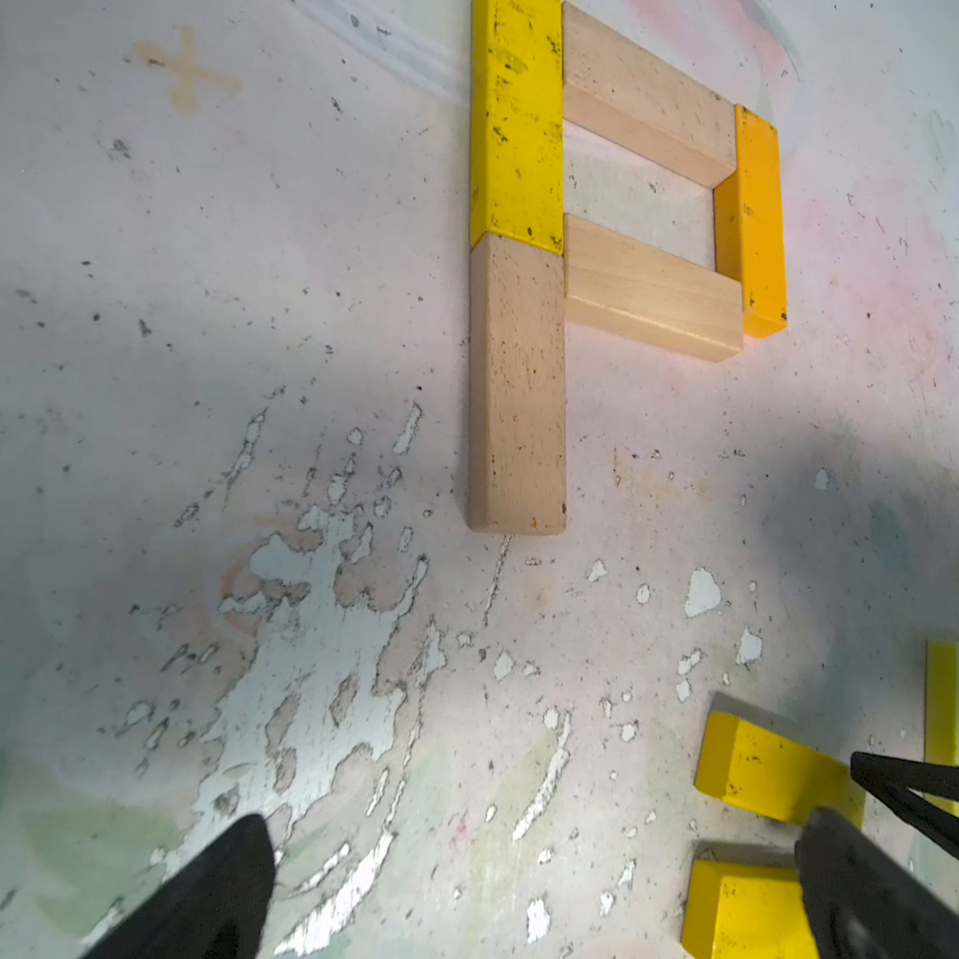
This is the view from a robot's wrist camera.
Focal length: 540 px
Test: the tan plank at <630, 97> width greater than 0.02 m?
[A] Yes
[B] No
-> A
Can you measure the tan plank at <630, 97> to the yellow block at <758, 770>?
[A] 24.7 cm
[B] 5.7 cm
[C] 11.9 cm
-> A
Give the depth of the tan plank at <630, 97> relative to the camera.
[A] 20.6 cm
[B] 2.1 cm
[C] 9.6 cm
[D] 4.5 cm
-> A
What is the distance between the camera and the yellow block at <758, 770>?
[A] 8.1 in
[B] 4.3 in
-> A
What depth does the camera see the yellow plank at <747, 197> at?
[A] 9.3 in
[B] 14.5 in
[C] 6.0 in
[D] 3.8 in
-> A
